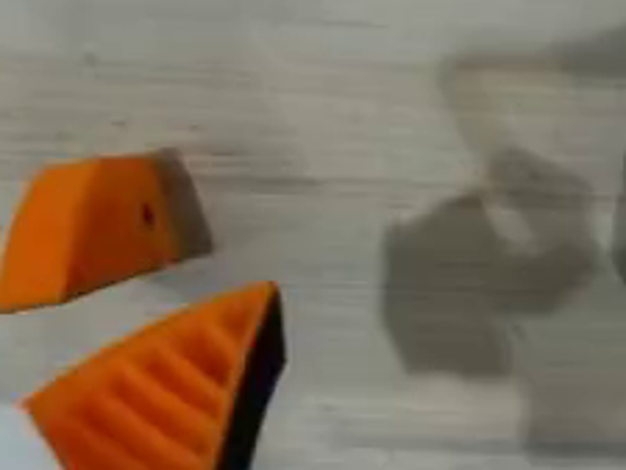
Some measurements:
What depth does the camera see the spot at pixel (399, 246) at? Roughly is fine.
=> 36 centimetres
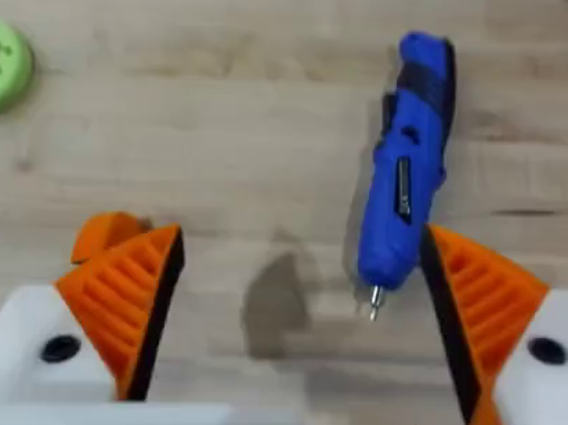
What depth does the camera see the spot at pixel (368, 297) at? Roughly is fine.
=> 39 centimetres
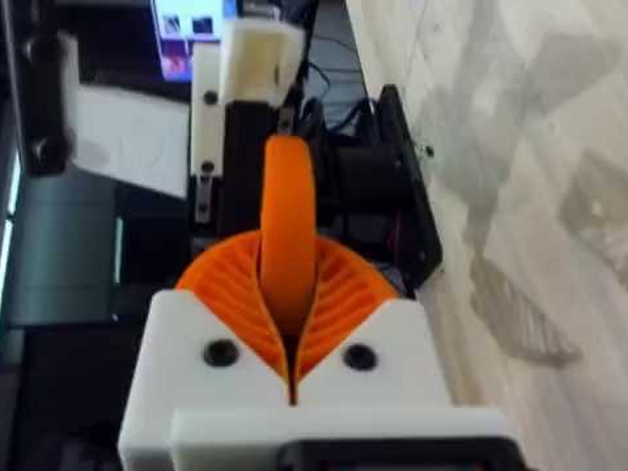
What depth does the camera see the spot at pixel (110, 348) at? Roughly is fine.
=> 191 centimetres
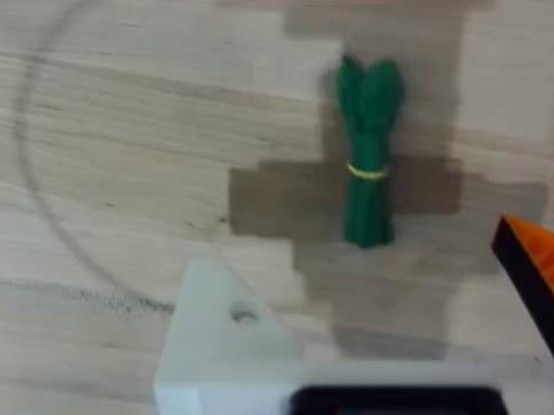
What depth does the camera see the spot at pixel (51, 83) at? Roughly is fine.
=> 23 centimetres
